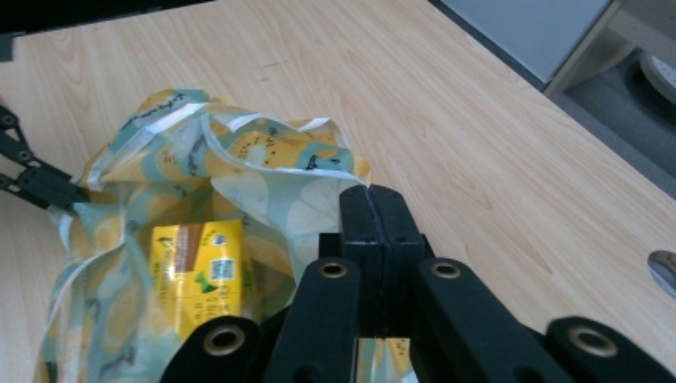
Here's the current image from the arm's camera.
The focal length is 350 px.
Input: Compute the depth of the glossy yellow carton at (198, 272) in camera coordinates. Use inches. Return JSON.
Output: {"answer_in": 5.9}
Input: Which is farther from the spot the photo was taken from, the point at (646, 201) or the point at (268, 280)? Return JSON.
Output: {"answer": "point at (646, 201)"}
Input: Which is the closer of the two, the point at (573, 259) or the point at (616, 63)? Return JSON.
Output: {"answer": "point at (573, 259)"}
Input: Say the depth of the point at (56, 130). Use inches. Return JSON.
Output: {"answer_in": 12.2}
Input: Check if the point at (99, 45) is closer to camera than the point at (480, 205). Return JSON.
Output: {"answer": false}
